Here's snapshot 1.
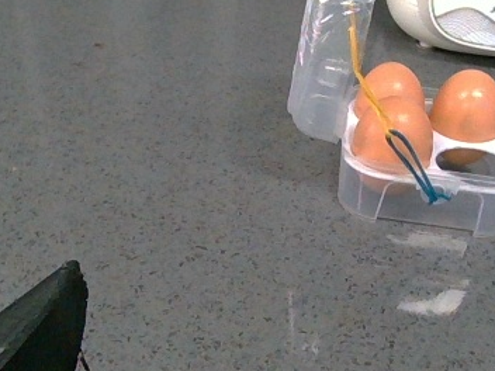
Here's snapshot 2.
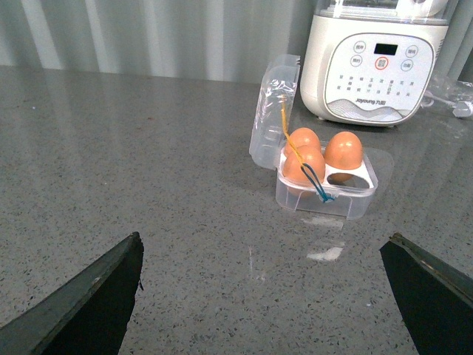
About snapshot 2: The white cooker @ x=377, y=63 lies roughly 44.2 centimeters from the fingertips.
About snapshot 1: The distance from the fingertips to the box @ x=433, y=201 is 20.2 centimeters.
